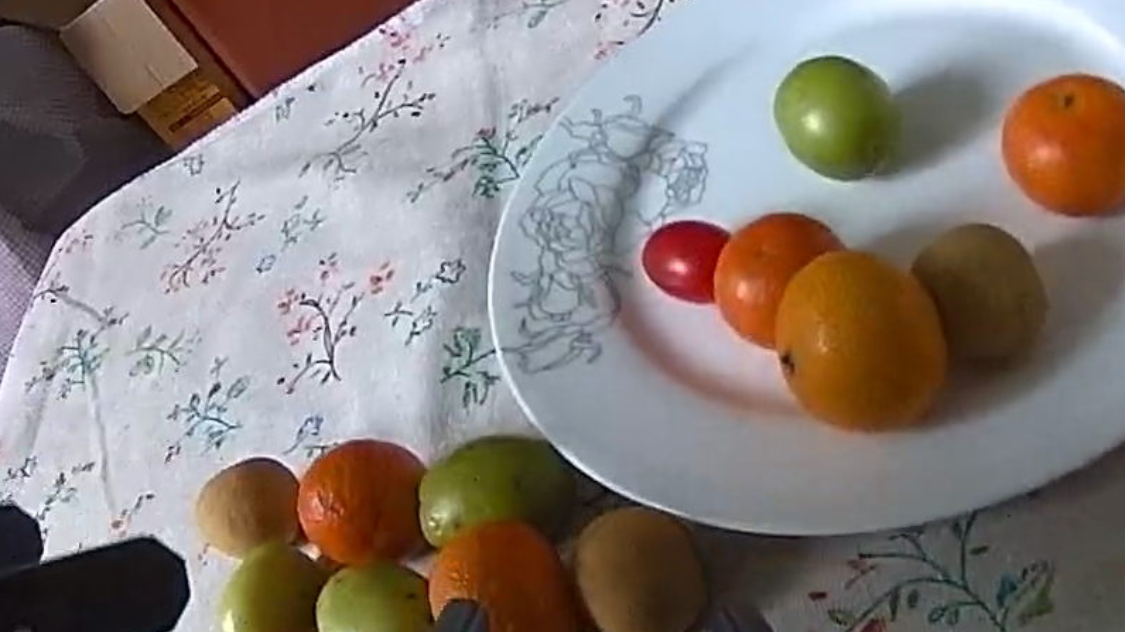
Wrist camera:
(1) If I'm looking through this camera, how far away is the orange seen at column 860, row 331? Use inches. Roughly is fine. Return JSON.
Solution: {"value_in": 7}
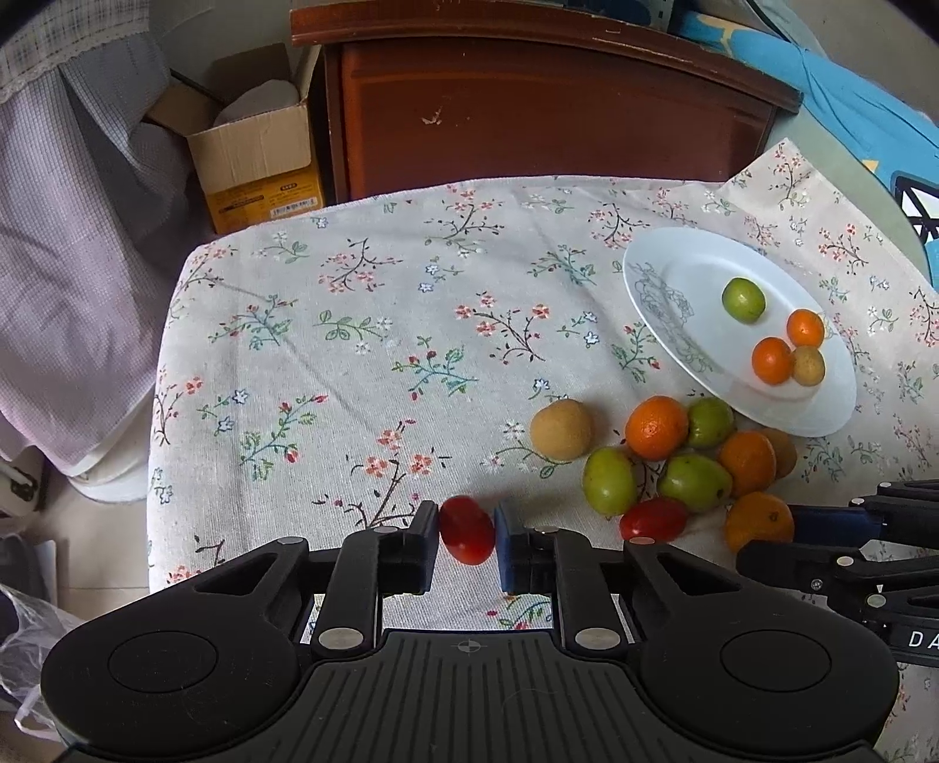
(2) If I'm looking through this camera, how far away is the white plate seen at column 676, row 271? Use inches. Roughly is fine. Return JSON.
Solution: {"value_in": 11}
